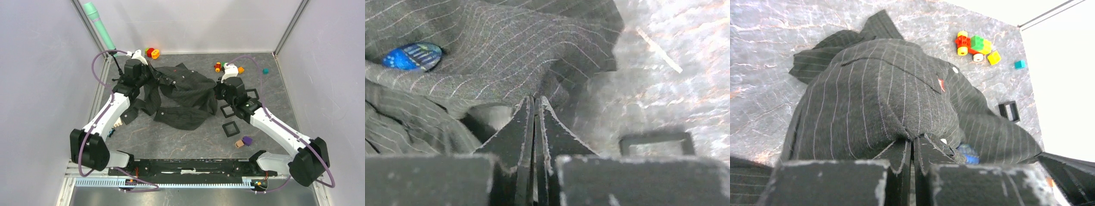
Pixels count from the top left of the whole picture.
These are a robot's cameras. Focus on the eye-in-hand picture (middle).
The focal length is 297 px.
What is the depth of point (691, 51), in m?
0.329
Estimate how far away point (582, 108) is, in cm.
33.7
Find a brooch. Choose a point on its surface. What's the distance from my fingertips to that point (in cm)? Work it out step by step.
Where the fingertips would meet: pixel (535, 101), depth ≈ 15.0 cm
Brooch: pixel (412, 56), depth ≈ 22.5 cm
Ahead = object depth - fingertip depth = 22.5 - 15.0 = 7.5 cm
Right of the fingertips ≈ -9.4 cm
Down from the fingertips ≈ -2.6 cm
Total distance = sqrt(ahead^2 + right^2 + down^2) = sqrt(7.5^2 + (-9.4)^2 + (-2.6)^2) = 12.3 cm
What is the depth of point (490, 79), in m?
0.195
